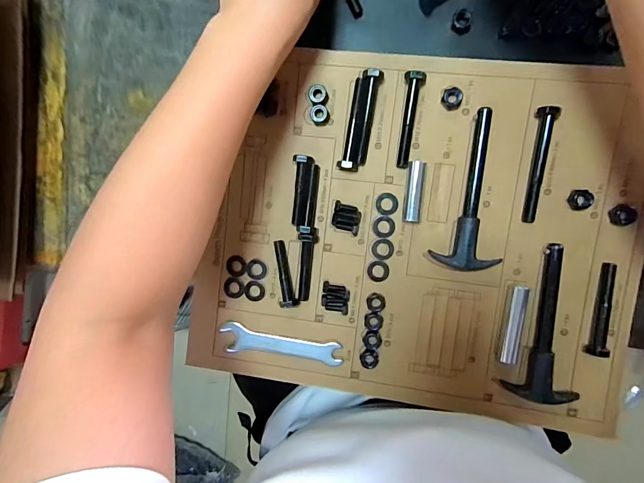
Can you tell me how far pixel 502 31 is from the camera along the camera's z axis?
0.331m

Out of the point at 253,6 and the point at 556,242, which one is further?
the point at 556,242

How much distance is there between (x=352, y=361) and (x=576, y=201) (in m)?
0.231

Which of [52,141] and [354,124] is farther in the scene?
[52,141]

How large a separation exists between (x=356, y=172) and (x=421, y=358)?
17.6 cm

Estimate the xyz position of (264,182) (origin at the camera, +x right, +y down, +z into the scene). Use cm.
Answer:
(-5.2, -5.4, 34.2)

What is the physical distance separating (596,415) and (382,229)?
0.773ft

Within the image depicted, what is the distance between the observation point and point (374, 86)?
1.031 ft

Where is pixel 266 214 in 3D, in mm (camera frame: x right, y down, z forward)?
(-51, -25, 346)

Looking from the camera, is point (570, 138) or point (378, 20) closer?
point (570, 138)

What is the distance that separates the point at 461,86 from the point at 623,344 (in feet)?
0.824

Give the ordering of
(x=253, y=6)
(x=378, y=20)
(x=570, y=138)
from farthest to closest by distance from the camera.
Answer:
(x=378, y=20) > (x=570, y=138) > (x=253, y=6)

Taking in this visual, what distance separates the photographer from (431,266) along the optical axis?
1.092 ft

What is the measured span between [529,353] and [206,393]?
112.7 cm

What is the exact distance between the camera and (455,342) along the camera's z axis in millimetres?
335

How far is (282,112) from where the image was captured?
0.333m

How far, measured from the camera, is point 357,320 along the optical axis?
1.131ft

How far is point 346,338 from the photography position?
34.7 cm

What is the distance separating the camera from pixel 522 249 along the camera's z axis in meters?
0.322

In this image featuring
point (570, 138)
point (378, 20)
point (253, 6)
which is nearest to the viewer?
point (253, 6)

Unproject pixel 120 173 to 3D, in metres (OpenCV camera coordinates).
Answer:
(-0.126, -0.043, 0.235)

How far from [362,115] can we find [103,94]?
0.256 m

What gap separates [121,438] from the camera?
0.643 ft
